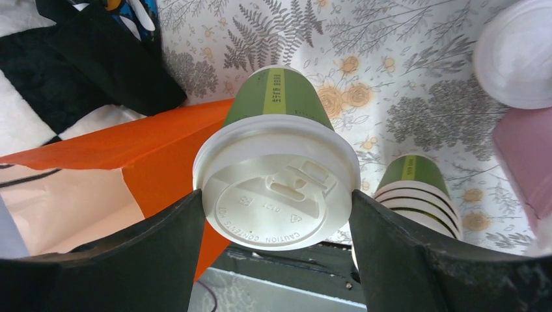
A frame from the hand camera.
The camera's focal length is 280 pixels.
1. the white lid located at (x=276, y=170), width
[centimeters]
8.2 centimeters wide.
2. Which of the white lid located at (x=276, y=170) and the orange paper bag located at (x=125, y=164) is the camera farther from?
the orange paper bag
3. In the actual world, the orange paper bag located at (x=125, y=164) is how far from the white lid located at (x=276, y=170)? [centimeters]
The distance is about 11.4 centimeters.
